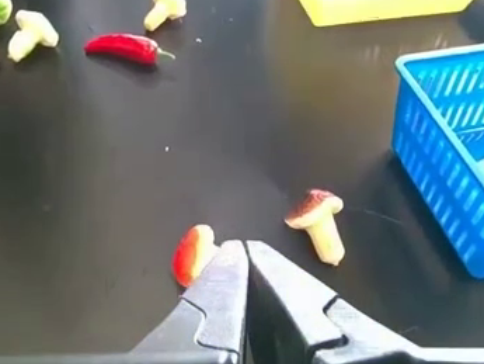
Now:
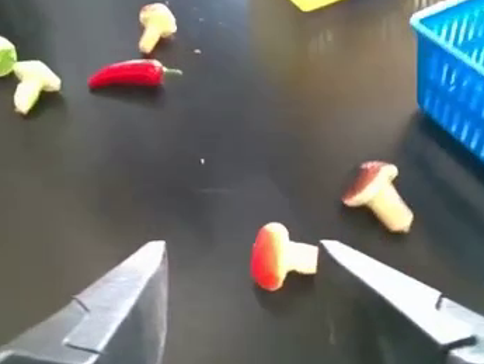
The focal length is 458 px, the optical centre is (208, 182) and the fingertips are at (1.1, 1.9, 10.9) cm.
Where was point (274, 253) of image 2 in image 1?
[195, 253]
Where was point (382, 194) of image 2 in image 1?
[321, 224]
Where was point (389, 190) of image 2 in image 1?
[329, 221]
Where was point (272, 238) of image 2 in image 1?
[198, 239]
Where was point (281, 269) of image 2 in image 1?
[196, 269]
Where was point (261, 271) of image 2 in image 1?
[180, 268]
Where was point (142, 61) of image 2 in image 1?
[139, 37]
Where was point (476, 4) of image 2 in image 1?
[470, 60]
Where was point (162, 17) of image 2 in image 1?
out of view
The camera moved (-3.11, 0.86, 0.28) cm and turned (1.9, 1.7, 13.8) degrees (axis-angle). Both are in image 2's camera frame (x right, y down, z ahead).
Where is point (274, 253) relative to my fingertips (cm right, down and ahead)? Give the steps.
Same point in image 1: (195, 253)
Lens distortion: small
Corrected for the turn = (195, 253) rotated by (-1.9, -1.7, -13.8) degrees = (201, 271)
Shift in x = 201 - 274 = -73 px
Pixels from centre = 201 - 208 = -7 px
Depth = (focal length × move right - pixels from centre × move ahead) / shift = (458 × (-3.11) - (-7) × 0.28) / (-73) = (-1424.38 - (-1.96)) / (-73) = -1422.42 / (-73) = 19.5 cm
Right of the camera = (x - centre x) × depth / focal length = (274 - 208) × 19.5 / 458 = 2.8 cm
Down from the camera = (y - centre y) × depth / focal length = (253 - 182) × 19.5 / 458 = 3.0 cm
From the fingertips = (right, down, depth) - fingertips = (2.8, 3.0, 19.5) - (1.1, 1.9, 10.9) = (1.7, 1.1, 8.6) cm
Would the fingertips close on that exact spot? no
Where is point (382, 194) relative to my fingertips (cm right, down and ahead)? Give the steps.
Same point in image 1: (321, 224)
Lens distortion: small
Corrected for the turn = (321, 224) rotated by (-1.9, -1.7, -13.8) degrees = (316, 212)
Shift in x = 316 - 382 = -66 px
Pixels from centre = 316 - 208 = 108 px
Depth = (focal length × move right - pixels from centre × move ahead) / shift = (458 × (-3.11) - 108 × 0.28) / (-66) = (-1424.38 - 30.24) / (-66) = -1454.62 / (-66) = 22.0 cm
Right of the camera = (x - centre x) × depth / focal length = (382 - 208) × 22.0 / 458 = 8.4 cm
Down from the camera = (y - centre y) × depth / focal length = (194 - 182) × 22.0 / 458 = 0.6 cm
From the fingertips = (right, down, depth) - fingertips = (8.4, 0.6, 22.0) - (1.1, 1.9, 10.9) = (7.3, -1.3, 11.1) cm
Would the fingertips close on that exact spot? no
